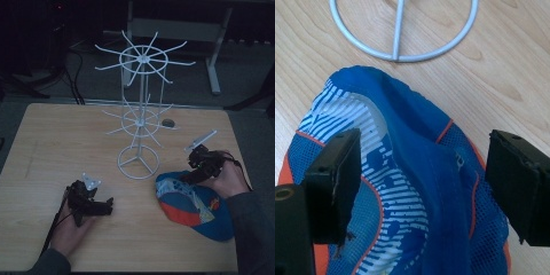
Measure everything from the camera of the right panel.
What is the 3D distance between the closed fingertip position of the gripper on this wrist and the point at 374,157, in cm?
5.8

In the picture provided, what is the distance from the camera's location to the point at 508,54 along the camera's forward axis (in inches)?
9.09

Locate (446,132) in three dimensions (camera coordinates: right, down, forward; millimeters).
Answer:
(23, -3, 172)

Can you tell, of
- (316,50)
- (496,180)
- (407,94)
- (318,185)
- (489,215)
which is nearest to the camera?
(318,185)

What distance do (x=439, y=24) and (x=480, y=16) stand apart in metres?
0.040

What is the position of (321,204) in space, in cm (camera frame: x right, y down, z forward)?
(-2.7, 2.0, 7.1)

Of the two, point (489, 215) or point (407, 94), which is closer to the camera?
point (489, 215)

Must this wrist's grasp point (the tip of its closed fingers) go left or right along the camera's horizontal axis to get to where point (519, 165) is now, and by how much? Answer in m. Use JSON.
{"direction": "right", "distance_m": 0.030}

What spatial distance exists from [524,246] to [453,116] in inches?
4.72

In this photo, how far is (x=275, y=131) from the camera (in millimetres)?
201

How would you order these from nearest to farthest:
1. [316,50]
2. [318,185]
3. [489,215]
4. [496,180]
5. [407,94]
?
1. [318,185]
2. [496,180]
3. [489,215]
4. [407,94]
5. [316,50]

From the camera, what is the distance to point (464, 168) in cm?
13.7

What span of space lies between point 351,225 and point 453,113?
0.121m

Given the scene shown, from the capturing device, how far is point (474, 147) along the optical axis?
0.687 feet

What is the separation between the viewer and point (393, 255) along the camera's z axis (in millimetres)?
139

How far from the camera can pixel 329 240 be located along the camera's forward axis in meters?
0.075

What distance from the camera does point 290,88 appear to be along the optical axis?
0.686 feet

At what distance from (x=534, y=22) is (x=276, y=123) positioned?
0.823ft

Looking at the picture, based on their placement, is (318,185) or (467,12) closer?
(318,185)

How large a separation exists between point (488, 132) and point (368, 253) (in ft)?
0.446

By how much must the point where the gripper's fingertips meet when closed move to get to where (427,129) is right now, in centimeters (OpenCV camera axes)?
(0.7, -1.1, 5.3)

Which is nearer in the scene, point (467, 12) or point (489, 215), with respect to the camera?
point (489, 215)

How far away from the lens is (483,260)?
0.452 ft

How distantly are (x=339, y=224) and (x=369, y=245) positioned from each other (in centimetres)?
9.1

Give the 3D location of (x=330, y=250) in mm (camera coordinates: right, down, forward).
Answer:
(-56, 77, 168)

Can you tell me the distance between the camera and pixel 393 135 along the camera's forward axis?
0.137m

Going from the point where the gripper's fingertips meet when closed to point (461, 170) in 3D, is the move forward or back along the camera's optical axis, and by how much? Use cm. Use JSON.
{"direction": "forward", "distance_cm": 2.3}
